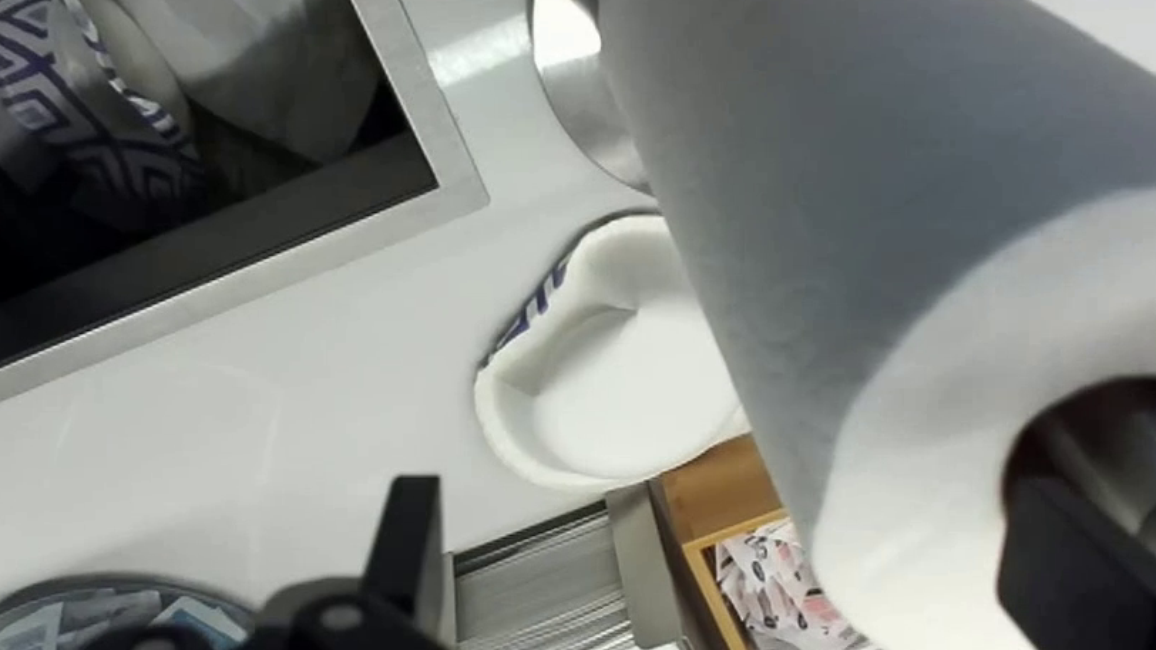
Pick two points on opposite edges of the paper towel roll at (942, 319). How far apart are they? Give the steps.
Real size ≈ 10.6 cm
Endpoints: (808, 542), (1105, 48)
Size in the image = √((1105 − 808)² + (542 − 48)²) = 576 px
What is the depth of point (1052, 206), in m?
0.158
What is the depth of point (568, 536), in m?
0.561
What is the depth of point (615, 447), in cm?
50.7
